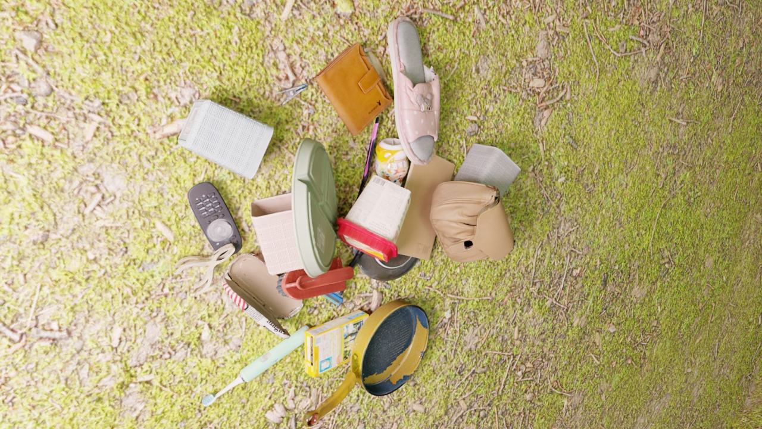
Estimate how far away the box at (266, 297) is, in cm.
93.5
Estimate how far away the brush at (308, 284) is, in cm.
96.4
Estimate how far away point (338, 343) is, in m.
1.030
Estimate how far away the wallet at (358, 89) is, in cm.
98.4
